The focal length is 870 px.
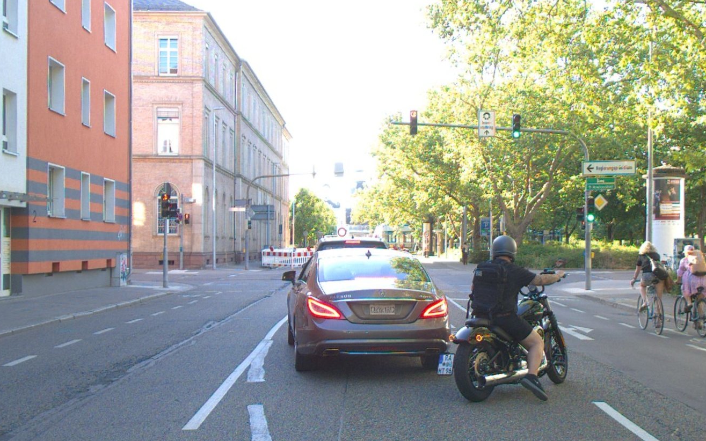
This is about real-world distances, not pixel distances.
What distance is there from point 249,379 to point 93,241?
18.7 meters

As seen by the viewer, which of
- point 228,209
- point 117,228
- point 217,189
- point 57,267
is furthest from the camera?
point 228,209

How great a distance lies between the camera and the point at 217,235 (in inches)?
2125

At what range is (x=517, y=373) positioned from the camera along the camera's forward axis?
8.88 m

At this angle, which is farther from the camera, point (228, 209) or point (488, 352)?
point (228, 209)

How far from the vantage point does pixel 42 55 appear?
23.1 m

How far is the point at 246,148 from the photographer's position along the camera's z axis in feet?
211

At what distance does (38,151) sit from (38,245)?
2.32 m

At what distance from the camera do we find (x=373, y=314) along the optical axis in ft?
31.6

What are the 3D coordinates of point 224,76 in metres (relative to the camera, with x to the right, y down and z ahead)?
(-8.39, -8.95, 56.99)

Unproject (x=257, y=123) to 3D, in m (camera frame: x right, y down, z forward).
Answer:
(-7.79, -7.55, 71.55)

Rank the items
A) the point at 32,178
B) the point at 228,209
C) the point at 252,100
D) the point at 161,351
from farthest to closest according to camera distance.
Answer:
the point at 252,100
the point at 228,209
the point at 32,178
the point at 161,351

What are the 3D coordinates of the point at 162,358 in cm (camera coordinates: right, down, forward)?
(-260, 180, 1188)

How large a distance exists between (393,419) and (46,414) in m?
3.26

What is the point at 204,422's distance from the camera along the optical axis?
754 cm

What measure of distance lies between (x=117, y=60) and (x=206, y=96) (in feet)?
65.8

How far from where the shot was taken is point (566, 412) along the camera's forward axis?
7.89 metres

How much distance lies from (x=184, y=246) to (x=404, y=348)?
3996 cm

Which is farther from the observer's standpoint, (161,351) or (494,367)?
(161,351)

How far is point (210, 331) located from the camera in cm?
1545

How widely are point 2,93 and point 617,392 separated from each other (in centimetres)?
1659

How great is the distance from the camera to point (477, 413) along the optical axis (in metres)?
7.78

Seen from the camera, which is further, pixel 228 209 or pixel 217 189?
pixel 228 209
